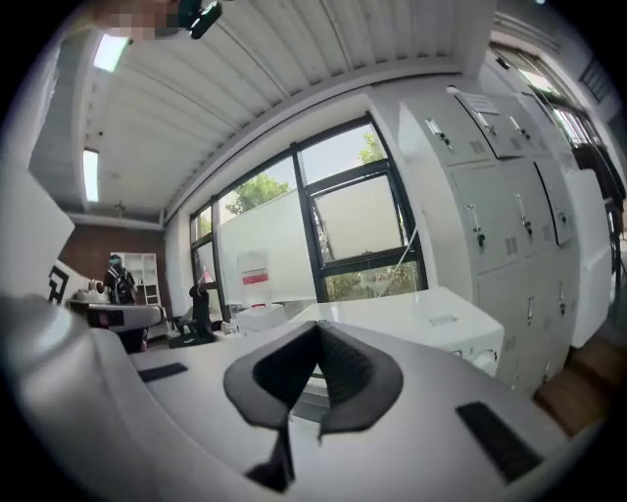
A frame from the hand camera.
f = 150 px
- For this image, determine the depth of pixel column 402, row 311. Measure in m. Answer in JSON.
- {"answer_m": 0.28}
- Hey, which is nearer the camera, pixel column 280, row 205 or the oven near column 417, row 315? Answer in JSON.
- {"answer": "oven near column 417, row 315"}
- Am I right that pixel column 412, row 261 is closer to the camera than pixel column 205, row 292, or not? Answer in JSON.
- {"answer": true}
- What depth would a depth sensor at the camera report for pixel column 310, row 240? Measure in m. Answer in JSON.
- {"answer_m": 1.40}
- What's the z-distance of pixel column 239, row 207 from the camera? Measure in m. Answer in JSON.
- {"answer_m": 1.97}
